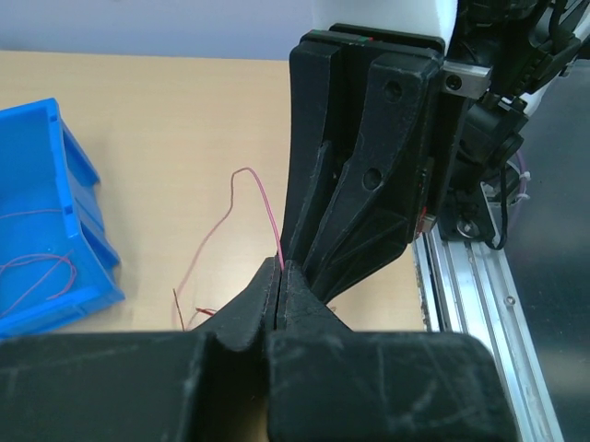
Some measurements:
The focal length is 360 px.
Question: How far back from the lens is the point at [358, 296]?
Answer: The z-distance from the camera to the point at [358, 296] is 42.1 centimetres.

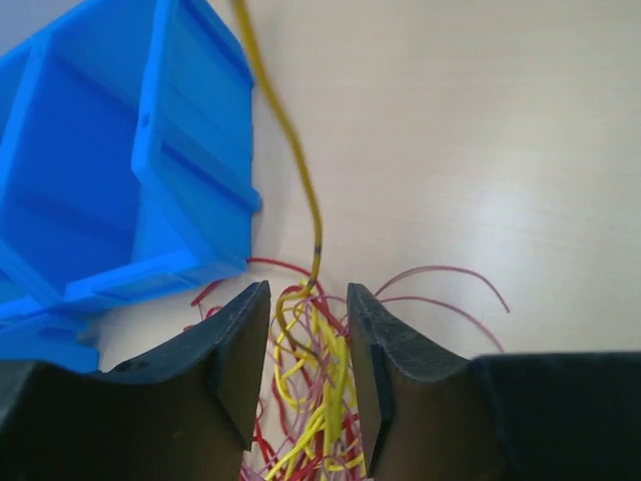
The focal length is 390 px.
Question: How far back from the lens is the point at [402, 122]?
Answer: The z-distance from the camera to the point at [402, 122] is 28.0 centimetres.

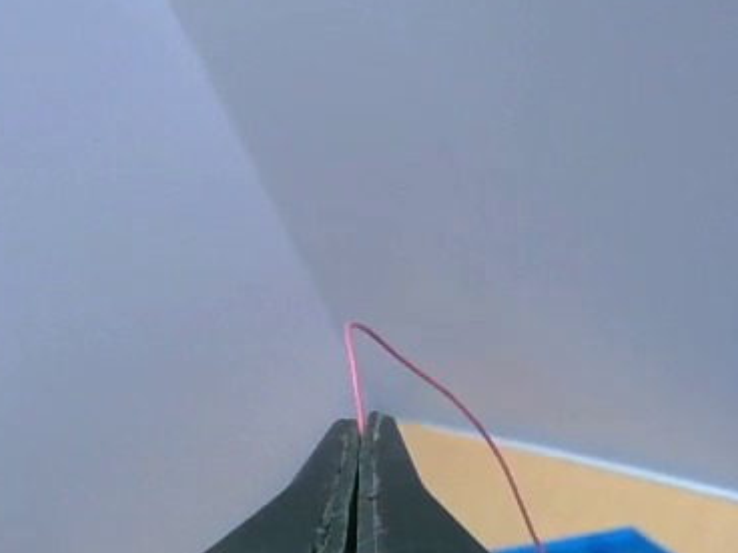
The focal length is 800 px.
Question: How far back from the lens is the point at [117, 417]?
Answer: The z-distance from the camera to the point at [117, 417] is 78.0 centimetres.

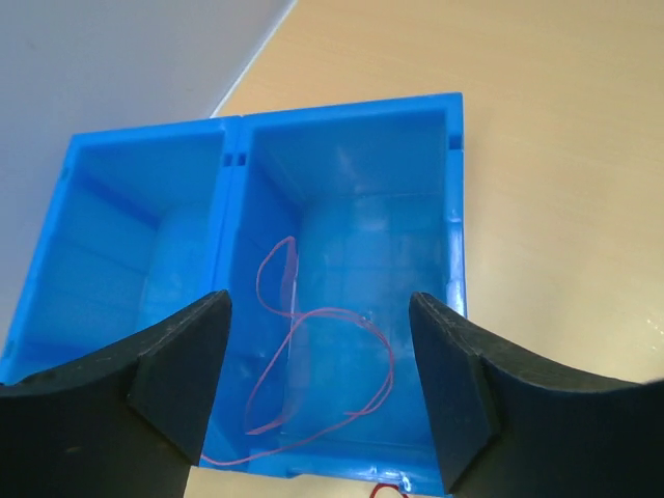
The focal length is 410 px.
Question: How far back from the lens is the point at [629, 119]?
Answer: The z-distance from the camera to the point at [629, 119] is 33.4 centimetres.

